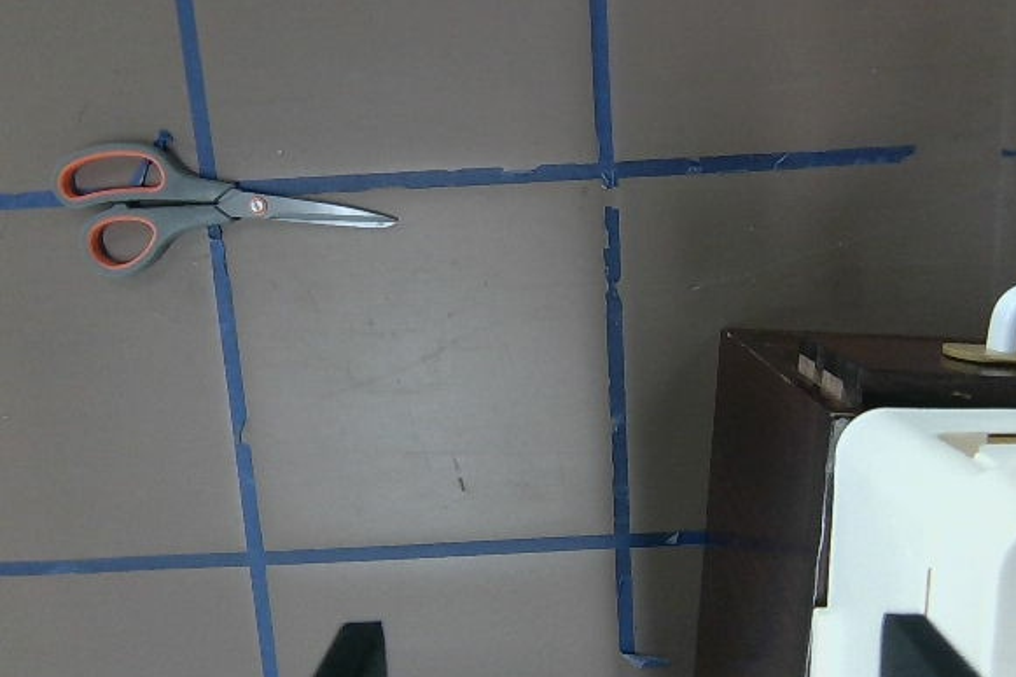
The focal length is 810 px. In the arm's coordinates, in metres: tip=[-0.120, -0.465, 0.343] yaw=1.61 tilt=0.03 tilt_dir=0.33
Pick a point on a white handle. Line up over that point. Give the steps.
White handle: at (1011, 307)
Where the gripper would land: (583, 363)
Error right in the image ≈ 0.176 m
Error up in the image ≈ 0.045 m
Image right, in the arm's axes = (cos(yaw), sin(yaw)) = (cos(1.61), sin(1.61)) = (-0.039, 0.999)
Image up, in the arm's axes = (-sin(yaw), cos(yaw)) = (-0.999, -0.039)
Move = error right × image right + error up × image up = 0.176 × (-0.039, 0.999) + 0.045 × (-0.999, -0.039) = (-0.052, 0.174) m
New position = tip + move = (-0.120, -0.465) + (-0.052, 0.174) = (-0.172, -0.291) m
Distance to move = √((-0.052)² + 0.174²) = 0.182 m
Lined up already (within 0.02 m)? 0.182 ≥ 0.02, so no
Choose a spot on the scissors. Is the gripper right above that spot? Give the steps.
Scissors: at (158, 198)
Where the gripper would land: (583, 363)
Error right in the image ≈ -0.251 m
Error up in the image ≈ 0.106 m
Image right, in the arm's axes = (cos(yaw), sin(yaw)) = (cos(1.61), sin(1.61)) = (-0.039, 0.999)
Image up, in the arm's axes = (-sin(yaw), cos(yaw)) = (-0.999, -0.039)
Move = error right × image right + error up × image up = -0.251 × (-0.039, 0.999) + 0.106 × (-0.999, -0.039) = (-0.096, -0.255) m
New position = tip + move = (-0.120, -0.465) + (-0.096, -0.255) = (-0.216, -0.720) m
Distance to move = √((-0.096)² + (-0.255)²) = 0.272 m
Lined up (within 0.02 m)? 0.272 ≥ 0.02, so no
